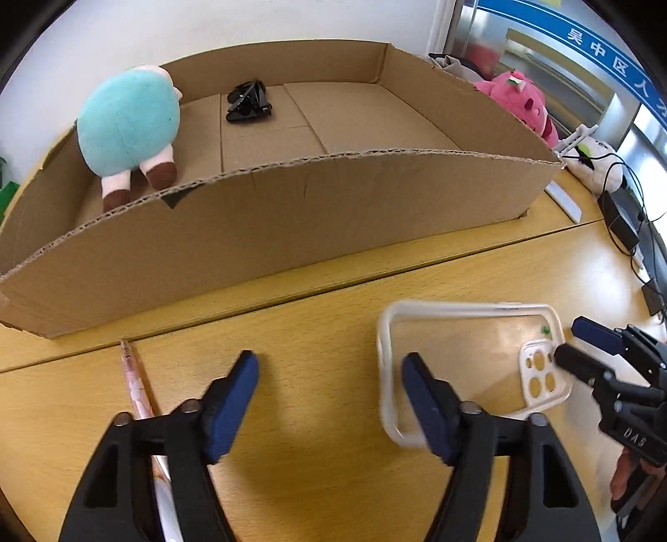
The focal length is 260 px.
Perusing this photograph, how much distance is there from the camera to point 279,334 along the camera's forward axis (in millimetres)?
127

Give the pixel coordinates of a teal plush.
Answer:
(129, 121)

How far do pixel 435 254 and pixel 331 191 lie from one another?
10.0 centimetres

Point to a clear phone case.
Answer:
(471, 367)

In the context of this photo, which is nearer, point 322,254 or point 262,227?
point 262,227

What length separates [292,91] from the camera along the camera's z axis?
26.4 centimetres

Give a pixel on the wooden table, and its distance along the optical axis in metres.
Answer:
[325, 333], 0.129 metres

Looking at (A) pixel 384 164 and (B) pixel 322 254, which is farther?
(B) pixel 322 254

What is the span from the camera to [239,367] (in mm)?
98

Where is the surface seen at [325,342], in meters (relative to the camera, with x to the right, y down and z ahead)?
(-0.002, 0.027, 0.127)

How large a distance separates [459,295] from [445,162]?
0.088 metres

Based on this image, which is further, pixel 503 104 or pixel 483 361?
pixel 503 104

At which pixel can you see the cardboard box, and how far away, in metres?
(292, 208), 0.087 metres

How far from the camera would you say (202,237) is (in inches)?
3.24

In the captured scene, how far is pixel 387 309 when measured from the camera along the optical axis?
0.450 ft

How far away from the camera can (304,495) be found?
90 millimetres

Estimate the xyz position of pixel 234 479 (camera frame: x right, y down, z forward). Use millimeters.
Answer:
(-44, 90, 90)

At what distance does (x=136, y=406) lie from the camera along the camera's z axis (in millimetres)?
92

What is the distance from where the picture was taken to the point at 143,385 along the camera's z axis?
100mm

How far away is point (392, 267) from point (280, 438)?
11.2 centimetres

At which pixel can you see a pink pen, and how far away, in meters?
(135,383), 0.097 meters

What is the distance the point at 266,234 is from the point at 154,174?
13.6 centimetres
